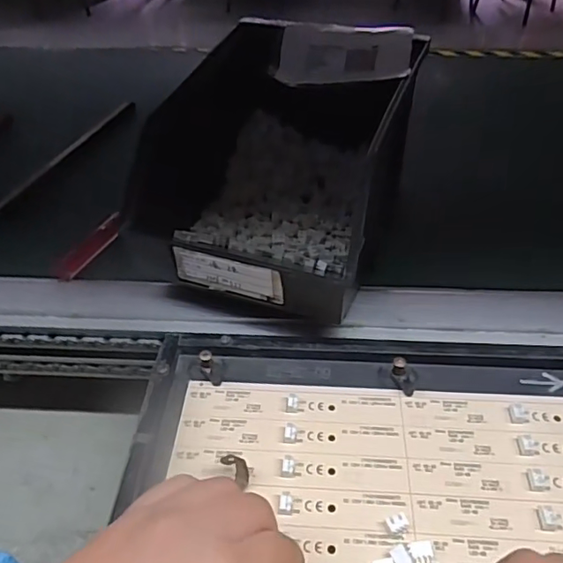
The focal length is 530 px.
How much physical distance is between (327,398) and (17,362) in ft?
0.756

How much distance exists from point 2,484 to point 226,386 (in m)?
0.205

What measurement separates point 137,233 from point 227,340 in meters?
0.090

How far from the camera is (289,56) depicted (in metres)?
0.408

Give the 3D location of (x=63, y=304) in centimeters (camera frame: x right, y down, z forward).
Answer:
(-15.6, 1.6, 37.6)

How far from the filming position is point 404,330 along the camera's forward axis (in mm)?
352

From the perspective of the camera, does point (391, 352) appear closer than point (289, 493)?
No

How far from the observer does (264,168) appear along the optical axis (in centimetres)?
46.8

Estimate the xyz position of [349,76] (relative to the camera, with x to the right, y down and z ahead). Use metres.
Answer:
(0.049, -0.150, 0.385)

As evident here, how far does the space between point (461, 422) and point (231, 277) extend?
16.0cm

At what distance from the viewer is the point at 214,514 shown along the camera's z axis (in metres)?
0.202

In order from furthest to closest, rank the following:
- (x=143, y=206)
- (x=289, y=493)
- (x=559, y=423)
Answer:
(x=143, y=206) → (x=559, y=423) → (x=289, y=493)

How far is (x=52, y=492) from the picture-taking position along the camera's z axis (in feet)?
1.261

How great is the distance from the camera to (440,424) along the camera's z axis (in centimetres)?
30.6

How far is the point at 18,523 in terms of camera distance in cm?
37.4

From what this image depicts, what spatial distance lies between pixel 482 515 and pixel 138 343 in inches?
9.16

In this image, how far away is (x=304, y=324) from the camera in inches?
14.01

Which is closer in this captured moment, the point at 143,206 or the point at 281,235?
the point at 143,206

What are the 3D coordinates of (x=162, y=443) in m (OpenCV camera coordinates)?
(-0.067, 0.092, 0.299)

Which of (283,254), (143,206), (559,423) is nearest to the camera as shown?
(559,423)

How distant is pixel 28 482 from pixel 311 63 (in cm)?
37.8

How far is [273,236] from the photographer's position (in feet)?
1.344

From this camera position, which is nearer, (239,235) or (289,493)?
(289,493)
